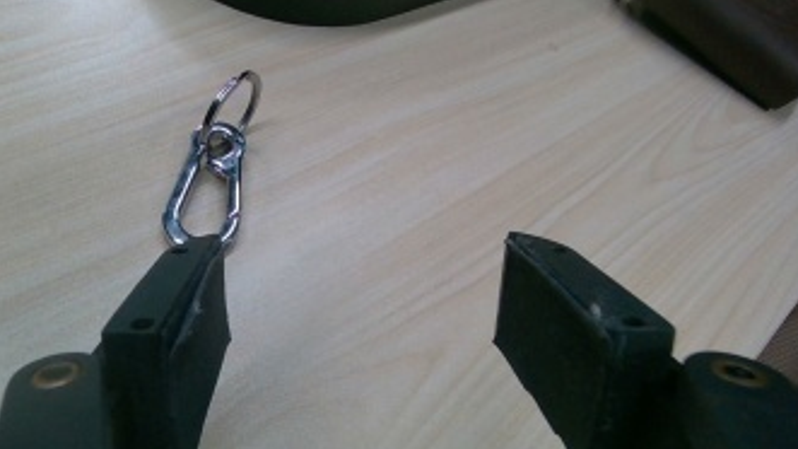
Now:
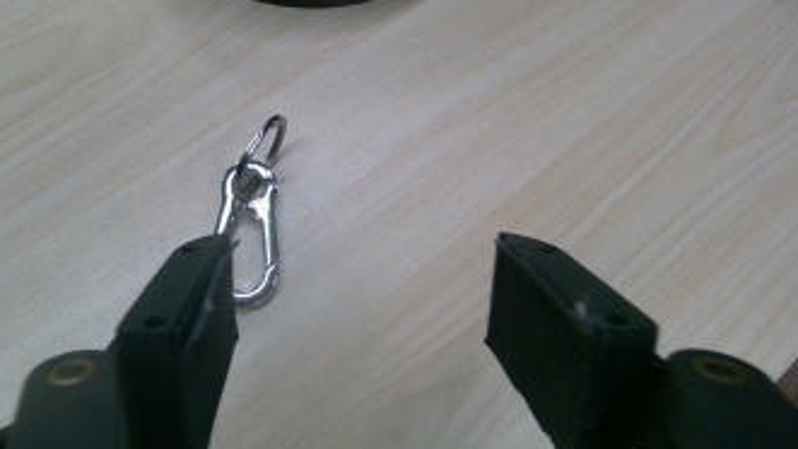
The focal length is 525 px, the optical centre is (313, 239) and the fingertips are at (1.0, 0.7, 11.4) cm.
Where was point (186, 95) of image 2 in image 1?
[163, 69]
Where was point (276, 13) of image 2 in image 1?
[255, 22]
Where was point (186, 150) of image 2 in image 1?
[157, 114]
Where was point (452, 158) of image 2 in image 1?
[415, 154]
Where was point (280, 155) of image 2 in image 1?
[251, 129]
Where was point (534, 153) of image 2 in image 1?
[491, 160]
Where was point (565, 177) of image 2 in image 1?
[521, 183]
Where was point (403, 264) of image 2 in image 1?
[369, 237]
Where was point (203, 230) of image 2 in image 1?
[165, 184]
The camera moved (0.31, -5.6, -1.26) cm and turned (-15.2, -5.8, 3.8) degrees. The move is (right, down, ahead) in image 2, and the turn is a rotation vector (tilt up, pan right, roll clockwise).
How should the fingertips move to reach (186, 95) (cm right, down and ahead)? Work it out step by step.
Match in image 1: (163, 69)
Lens distortion: small
Corrected for the turn = (163, 69) rotated by (15.2, 5.8, -3.8) degrees = (187, -86)
Shift in y = -86 - 95 = -181 px
Pixels from centre = -86 - 239 = -325 px
Depth = (focal length × move down - pixels from centre × move ahead) / shift = (525 × (-5.6) - (-325) × (-1.26)) / (-181) = (-2940 - 409.5) / (-181) = -3349.5 / (-181) = 18.5 cm
Right of the camera = (x - centre x) × depth / focal length = (186 - 313) × 18.5 / 525 = -4.5 cm
Down from the camera = (y - centre y) × depth / focal length = (95 - 239) × 18.5 / 525 = -5.1 cm
From the fingertips = (right, down, depth) - fingertips = (-4.5, -5.1, 18.5) - (1.0, 0.7, 11.4) = (-5.5, -5.8, 7.1) cm
Between the fingers? no
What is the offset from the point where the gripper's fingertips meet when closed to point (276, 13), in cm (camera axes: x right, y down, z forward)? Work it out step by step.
Match in image 1: (255, 22)
Lens distortion: small
Corrected for the turn = (255, 22) rotated by (15.2, 5.8, -3.8) degrees = (282, -160)
Shift in y = -160 - 13 = -173 px
Pixels from centre = -160 - 239 = -399 px
Depth = (focal length × move down - pixels from centre × move ahead) / shift = (525 × (-5.6) - (-399) × (-1.26)) / (-173) = (-2940 - 502.74) / (-173) = -3442.74 / (-173) = 19.9 cm
Right of the camera = (x - centre x) × depth / focal length = (276 - 313) × 19.9 / 525 = -1.4 cm
Down from the camera = (y - centre y) × depth / focal length = (13 - 239) × 19.9 / 525 = -8.6 cm
From the fingertips = (right, down, depth) - fingertips = (-1.4, -8.6, 19.9) - (1.0, 0.7, 11.4) = (-2.4, -9.3, 8.5) cm
Between the fingers? no
